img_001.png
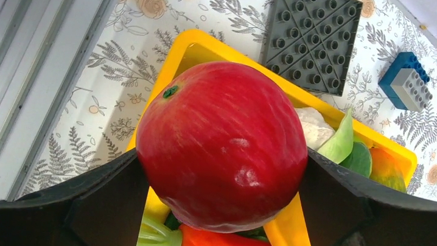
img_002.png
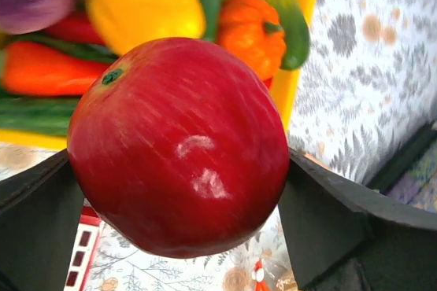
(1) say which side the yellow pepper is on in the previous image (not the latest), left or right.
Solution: right
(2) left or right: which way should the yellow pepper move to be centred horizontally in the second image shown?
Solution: right
